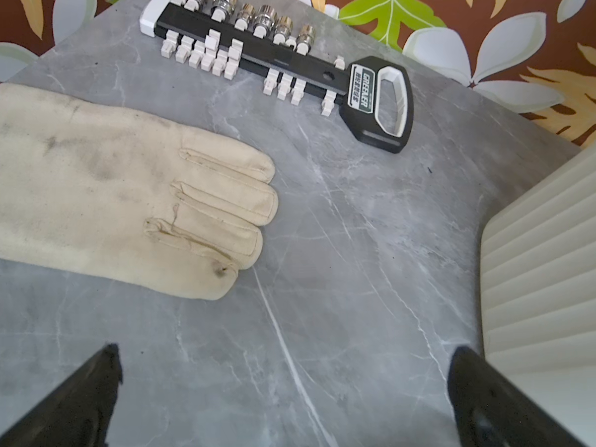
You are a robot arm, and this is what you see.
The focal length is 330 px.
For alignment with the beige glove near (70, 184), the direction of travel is left.
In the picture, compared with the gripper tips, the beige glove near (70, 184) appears higher.
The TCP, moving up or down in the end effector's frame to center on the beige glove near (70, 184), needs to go 2.8 centimetres down.
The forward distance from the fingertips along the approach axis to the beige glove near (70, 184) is 16.3 centimetres.
